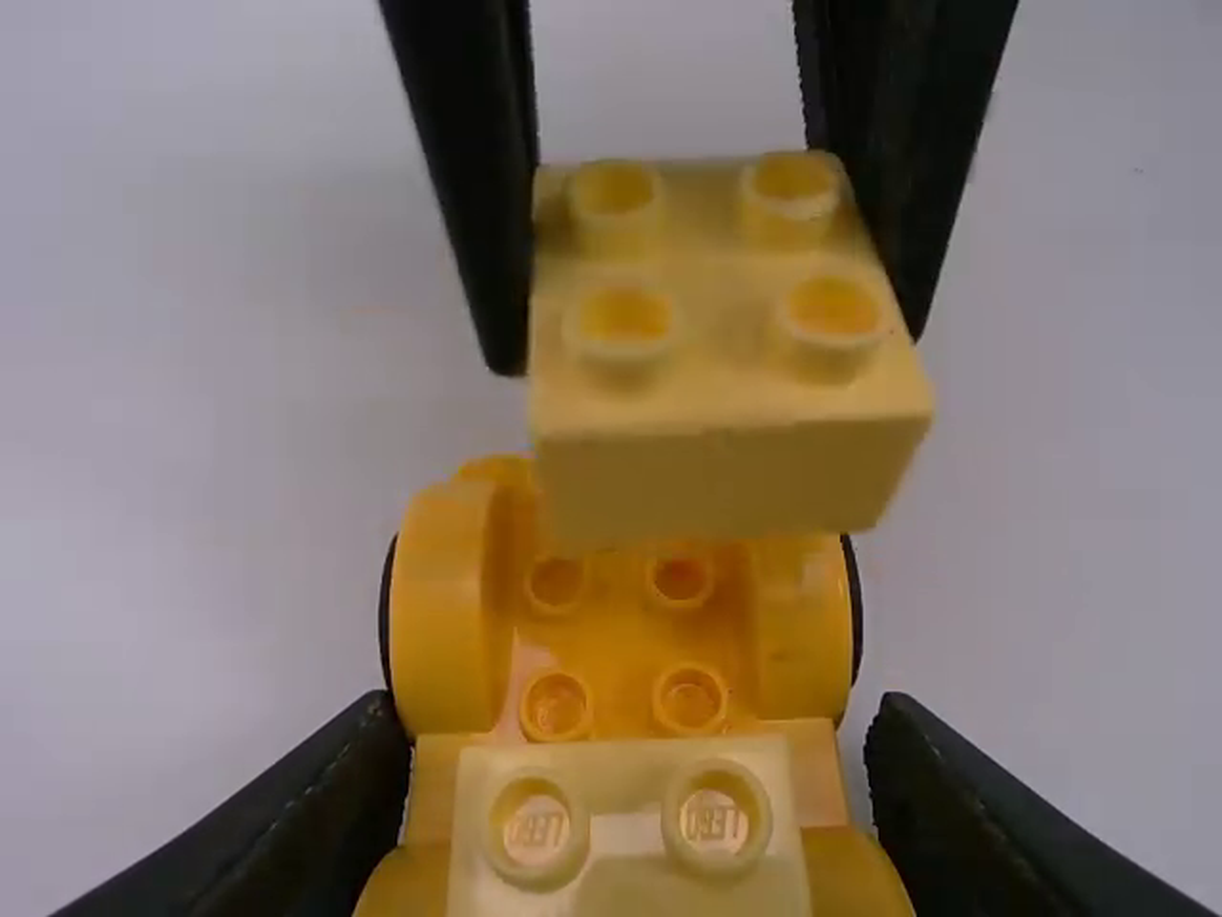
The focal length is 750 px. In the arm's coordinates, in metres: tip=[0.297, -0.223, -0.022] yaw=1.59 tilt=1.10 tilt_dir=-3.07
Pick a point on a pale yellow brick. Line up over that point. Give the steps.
Pale yellow brick: at (631, 822)
Where the gripper would land: (631, 736)
Offset right in the image ≈ 0.002 m
Offset up in the image ≈ -0.014 m
Image right, in the arm's axes = (cos(yaw), sin(yaw)) = (cos(1.59), sin(1.59)) = (-0.019, 1.000)
Image up, in the arm's axes = (-sin(yaw), cos(yaw)) = (-1.000, -0.019)
Move = offset right · image right + offset up · image up = 0.002 · (-0.019, 1.000) + (-0.014) · (-1.000, -0.019) = (0.014, 0.002) m
Goal = tip + move = (0.297, -0.223) + (0.014, 0.002) = (0.311, -0.221) m
Distance to move = √(0.014² + 0.002²) = 0.014 m
Lined up before the move (within 0.02 m)? 0.014 < 0.02, so yes
